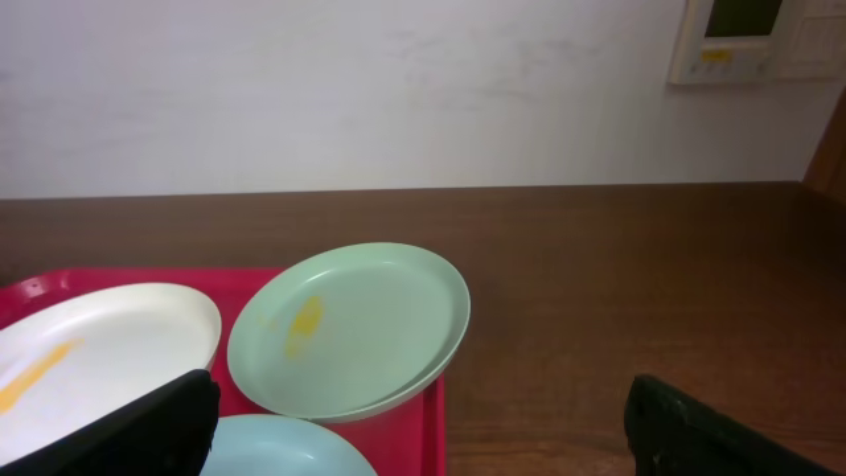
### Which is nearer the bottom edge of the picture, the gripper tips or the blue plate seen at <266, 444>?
the blue plate seen at <266, 444>

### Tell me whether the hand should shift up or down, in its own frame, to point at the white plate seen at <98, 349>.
down

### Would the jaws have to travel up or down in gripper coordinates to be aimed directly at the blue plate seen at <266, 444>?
down

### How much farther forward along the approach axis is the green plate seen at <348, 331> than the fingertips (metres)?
0.213 metres

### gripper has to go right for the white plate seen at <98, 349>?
no

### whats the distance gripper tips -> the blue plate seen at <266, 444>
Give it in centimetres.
20.9 centimetres

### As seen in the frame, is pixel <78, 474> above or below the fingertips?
below

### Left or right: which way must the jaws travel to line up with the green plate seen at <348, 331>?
left

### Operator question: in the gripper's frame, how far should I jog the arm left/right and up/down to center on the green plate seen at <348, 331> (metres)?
0.059 metres left, 0.143 metres down

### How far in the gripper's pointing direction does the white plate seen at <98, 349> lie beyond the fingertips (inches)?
7.9 inches

